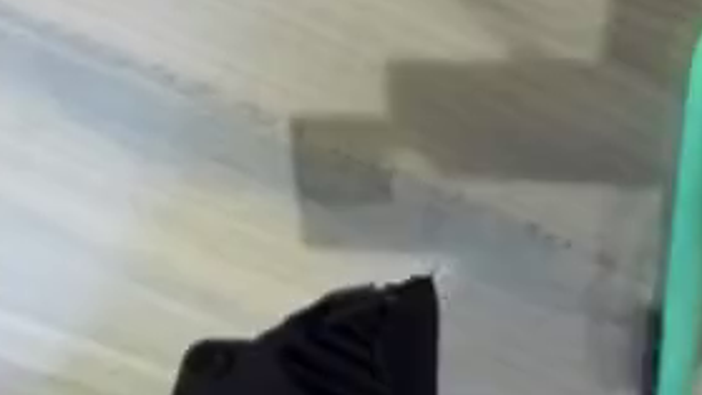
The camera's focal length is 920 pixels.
Which sits closer to the camera, the pen located at (695, 177) or the spot at pixel (351, 247), in this frame?
[A] the pen located at (695, 177)
[B] the spot at pixel (351, 247)
Answer: A
Which sits closer to the camera, the spot at pixel (645, 313) or the spot at pixel (96, 373), in this frame?
[A] the spot at pixel (645, 313)
[B] the spot at pixel (96, 373)
Answer: A
Along the viewing direction, how far away is the spot at pixel (267, 202)?
[A] 9.1 in
[B] 4.7 in
[C] 17.9 in
Answer: A
does the spot at pixel (330, 91) sit further than 6 in away from the lens
[A] No
[B] Yes
Answer: B
What's the 3D distance the spot at pixel (645, 313) to the pen located at (695, 177)?
[A] 1.2 in
[B] 1.8 in
Answer: B
Report the point-to-point distance between the spot at pixel (167, 162) and the spot at pixel (267, 202).
[A] 0.5 in
[B] 1.0 in
Answer: B
